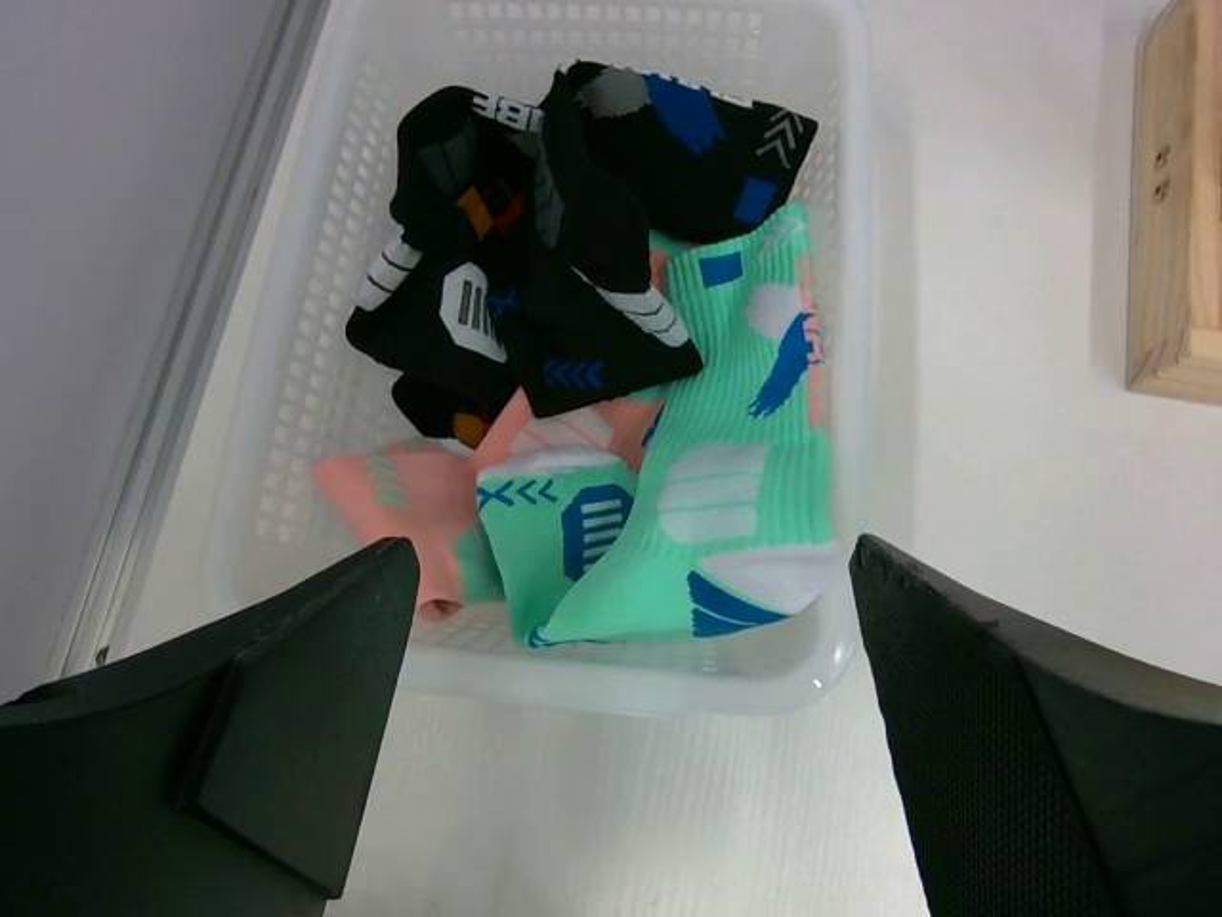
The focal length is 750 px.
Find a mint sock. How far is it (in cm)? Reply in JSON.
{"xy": [722, 553], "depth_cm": 27.6}
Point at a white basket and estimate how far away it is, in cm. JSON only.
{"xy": [316, 396], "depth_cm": 34.9}
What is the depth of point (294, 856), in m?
0.099
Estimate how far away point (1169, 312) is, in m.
0.377
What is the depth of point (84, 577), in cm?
44.5
